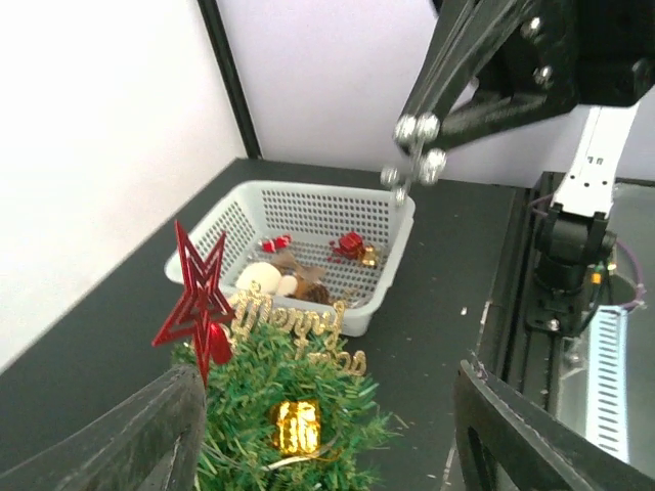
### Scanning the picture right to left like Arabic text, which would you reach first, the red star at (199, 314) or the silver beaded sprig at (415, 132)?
the silver beaded sprig

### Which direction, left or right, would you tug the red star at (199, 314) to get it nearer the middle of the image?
right

